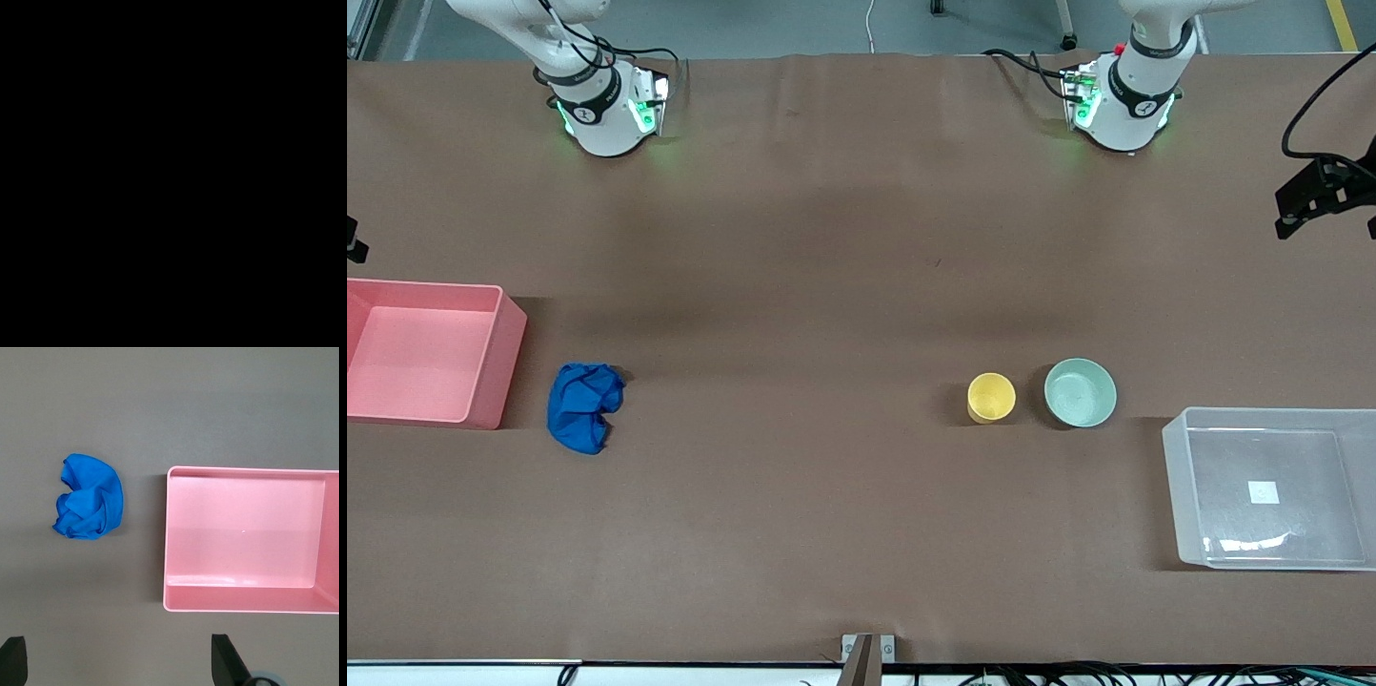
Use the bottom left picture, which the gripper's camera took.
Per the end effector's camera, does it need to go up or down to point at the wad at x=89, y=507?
Up.

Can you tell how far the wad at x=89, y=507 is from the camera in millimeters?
564 millimeters.

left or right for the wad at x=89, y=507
Left.

